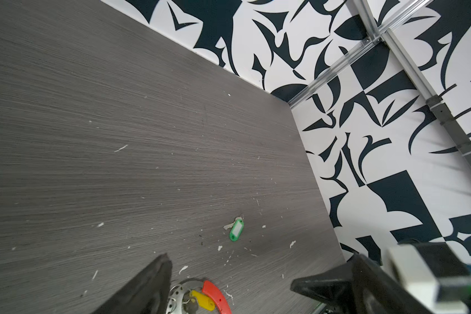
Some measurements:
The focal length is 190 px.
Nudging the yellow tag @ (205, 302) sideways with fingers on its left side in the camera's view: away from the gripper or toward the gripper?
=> toward the gripper
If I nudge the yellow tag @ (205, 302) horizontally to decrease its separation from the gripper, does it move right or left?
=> right
